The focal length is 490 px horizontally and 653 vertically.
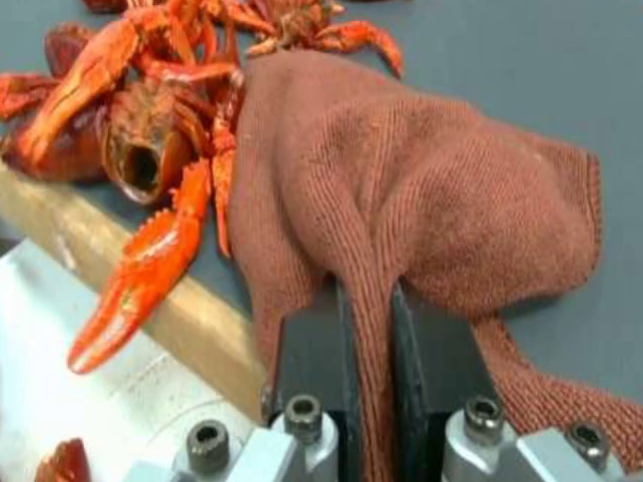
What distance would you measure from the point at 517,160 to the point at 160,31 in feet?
0.487

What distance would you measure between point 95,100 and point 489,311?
15.0 cm

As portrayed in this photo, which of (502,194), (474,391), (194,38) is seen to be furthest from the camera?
(194,38)

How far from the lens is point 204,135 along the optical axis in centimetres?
18.5

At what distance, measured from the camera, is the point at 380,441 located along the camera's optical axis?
0.352ft

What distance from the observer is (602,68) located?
0.973 ft

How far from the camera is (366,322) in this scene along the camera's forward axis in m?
0.120

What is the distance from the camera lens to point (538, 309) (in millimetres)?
166

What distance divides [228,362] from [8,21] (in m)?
0.209

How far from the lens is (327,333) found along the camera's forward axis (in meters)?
0.110

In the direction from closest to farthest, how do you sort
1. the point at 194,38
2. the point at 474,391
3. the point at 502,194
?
the point at 474,391, the point at 502,194, the point at 194,38

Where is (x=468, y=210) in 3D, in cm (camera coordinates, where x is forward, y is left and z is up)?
(14.4, -4.4, 0.7)

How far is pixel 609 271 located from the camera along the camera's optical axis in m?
0.184

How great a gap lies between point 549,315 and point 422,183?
6.2 cm

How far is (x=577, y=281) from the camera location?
6.61 inches

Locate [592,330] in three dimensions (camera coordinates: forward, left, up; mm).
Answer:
(164, -93, -23)

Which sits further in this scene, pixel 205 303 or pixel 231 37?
pixel 231 37

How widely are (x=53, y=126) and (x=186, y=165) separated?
4.7 centimetres

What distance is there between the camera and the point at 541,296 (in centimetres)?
17.0

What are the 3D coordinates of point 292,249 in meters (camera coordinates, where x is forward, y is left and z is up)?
(0.145, 0.009, -0.002)

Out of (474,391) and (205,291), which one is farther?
(205,291)

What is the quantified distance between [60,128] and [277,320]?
0.328 ft

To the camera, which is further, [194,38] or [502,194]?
[194,38]
